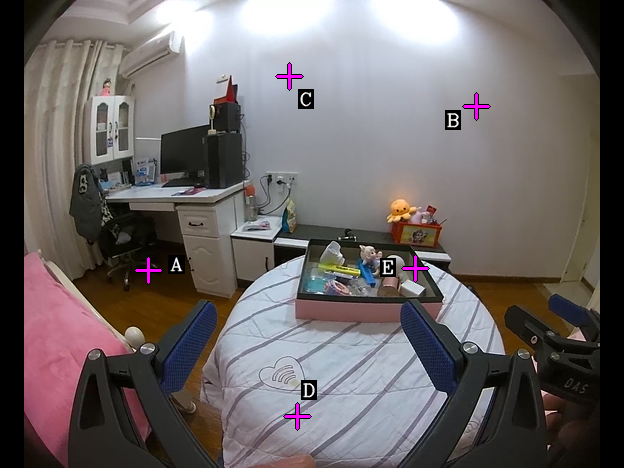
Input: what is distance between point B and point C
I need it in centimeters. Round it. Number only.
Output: 147
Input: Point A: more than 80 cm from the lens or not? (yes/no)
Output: yes
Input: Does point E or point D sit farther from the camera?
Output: point E
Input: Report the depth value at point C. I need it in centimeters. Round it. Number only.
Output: 132
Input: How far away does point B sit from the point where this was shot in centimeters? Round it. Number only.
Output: 112
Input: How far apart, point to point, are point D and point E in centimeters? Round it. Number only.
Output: 44
